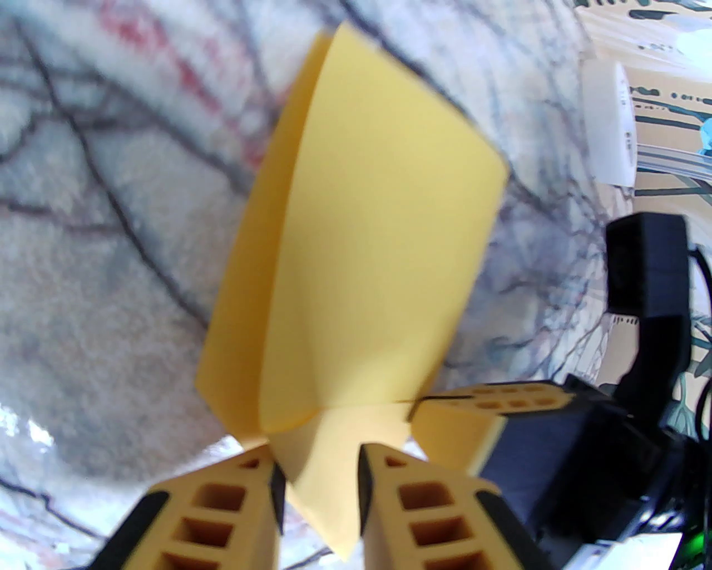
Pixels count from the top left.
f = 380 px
the point at (261, 135) depth value (cm) = 8.4
the point at (393, 133) depth value (cm) = 10.5
the point at (393, 133) to the point at (158, 153) dist (cm) = 6.8
